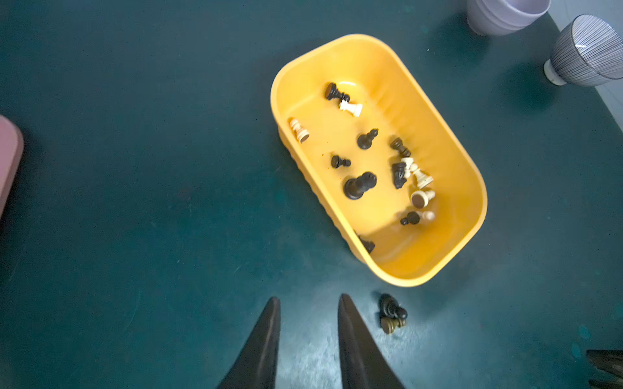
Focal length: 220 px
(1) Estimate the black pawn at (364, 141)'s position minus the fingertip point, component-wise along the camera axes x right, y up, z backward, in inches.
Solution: [2.8, 4.3, -7.3]
